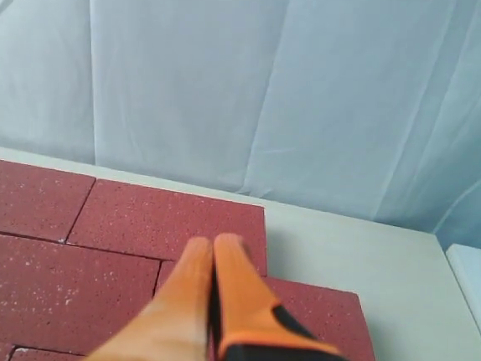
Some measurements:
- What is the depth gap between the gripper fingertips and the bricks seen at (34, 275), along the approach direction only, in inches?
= 10.5
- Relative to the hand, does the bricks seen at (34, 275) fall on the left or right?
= left
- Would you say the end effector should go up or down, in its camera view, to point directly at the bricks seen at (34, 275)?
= down
